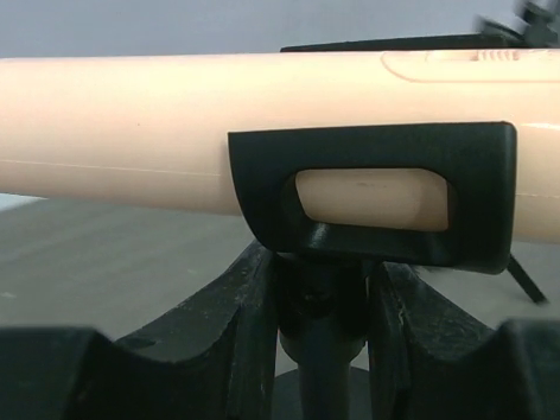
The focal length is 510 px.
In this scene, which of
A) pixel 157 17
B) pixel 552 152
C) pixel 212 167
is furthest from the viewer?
pixel 157 17

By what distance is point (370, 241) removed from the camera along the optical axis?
0.084m

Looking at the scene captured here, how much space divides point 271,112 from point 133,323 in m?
0.270

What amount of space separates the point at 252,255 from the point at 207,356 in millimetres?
62

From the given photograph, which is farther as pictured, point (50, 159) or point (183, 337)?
point (50, 159)

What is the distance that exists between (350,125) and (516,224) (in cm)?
3.0

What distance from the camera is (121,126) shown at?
96mm

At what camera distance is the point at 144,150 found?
95 millimetres

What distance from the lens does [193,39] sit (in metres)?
0.394

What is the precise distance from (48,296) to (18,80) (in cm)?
25.3

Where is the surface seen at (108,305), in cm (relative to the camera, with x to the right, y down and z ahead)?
(-10.5, 5.8, 33.0)

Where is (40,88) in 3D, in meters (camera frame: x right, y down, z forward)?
(-0.047, -0.024, 0.105)

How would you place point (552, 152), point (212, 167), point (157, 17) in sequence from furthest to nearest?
point (157, 17) > point (212, 167) > point (552, 152)

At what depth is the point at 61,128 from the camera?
10.1 centimetres

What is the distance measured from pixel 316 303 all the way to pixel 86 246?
11.08 inches

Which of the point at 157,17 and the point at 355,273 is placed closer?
the point at 355,273

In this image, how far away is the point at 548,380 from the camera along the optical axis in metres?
0.031

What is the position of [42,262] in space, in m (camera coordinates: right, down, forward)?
(-0.152, 0.033, 0.346)

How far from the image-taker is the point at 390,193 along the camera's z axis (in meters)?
0.079

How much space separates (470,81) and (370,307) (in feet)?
0.193

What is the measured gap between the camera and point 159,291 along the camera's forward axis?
0.340 meters

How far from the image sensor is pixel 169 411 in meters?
0.052
